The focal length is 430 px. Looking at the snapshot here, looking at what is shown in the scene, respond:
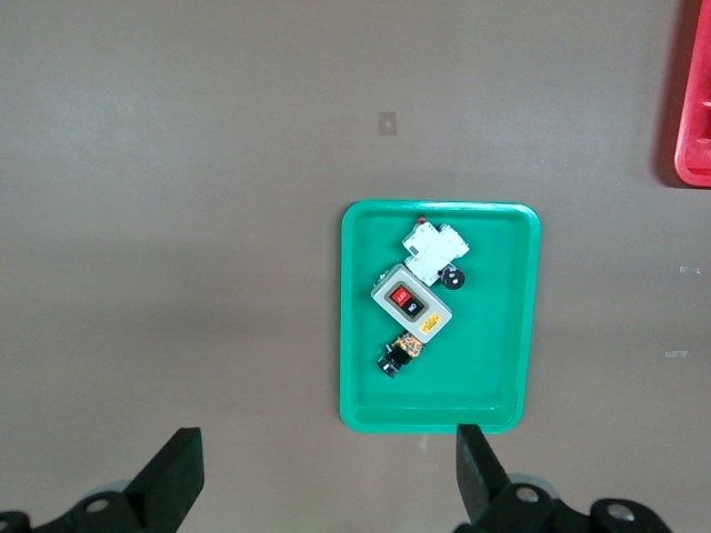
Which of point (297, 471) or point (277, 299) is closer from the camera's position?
point (277, 299)

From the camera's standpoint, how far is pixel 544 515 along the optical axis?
0.10 meters

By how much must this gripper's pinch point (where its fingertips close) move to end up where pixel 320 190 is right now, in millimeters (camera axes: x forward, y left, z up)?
(416, 41, 171)

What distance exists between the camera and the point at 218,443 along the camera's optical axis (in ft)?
2.13

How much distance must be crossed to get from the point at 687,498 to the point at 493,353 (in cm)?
40.6

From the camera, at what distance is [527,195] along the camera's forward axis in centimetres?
58.4

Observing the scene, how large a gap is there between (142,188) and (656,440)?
0.84 m

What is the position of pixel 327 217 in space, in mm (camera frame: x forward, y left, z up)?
(587, 43, 74)

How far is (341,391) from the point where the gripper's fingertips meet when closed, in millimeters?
452

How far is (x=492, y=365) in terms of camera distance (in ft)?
2.06

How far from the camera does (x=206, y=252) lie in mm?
594

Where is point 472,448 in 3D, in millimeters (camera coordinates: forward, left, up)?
(129, -34, -53)

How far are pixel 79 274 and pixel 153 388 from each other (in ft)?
0.63

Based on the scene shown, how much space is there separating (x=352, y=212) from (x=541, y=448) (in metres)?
0.46

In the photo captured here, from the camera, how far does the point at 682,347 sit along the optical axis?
0.63 metres

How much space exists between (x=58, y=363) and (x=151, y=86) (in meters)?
0.42

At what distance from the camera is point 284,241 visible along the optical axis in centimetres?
59.2

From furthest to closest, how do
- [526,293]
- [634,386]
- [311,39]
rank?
[634,386]
[526,293]
[311,39]

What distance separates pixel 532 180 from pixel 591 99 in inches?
4.98

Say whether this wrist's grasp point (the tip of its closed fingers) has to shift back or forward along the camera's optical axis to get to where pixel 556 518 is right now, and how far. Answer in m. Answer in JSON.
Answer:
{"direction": "back", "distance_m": 0.066}

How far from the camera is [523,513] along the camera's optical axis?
0.10 metres

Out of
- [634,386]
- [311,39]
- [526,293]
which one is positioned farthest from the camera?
[634,386]

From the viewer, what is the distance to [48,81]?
550 mm

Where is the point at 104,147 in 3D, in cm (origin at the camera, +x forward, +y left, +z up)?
(56.6, 33.6, 16.5)

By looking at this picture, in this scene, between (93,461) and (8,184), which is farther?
(93,461)

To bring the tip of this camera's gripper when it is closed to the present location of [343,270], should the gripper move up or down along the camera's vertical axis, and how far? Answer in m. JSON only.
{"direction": "up", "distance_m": 0.064}

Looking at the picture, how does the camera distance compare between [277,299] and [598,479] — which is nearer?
[277,299]
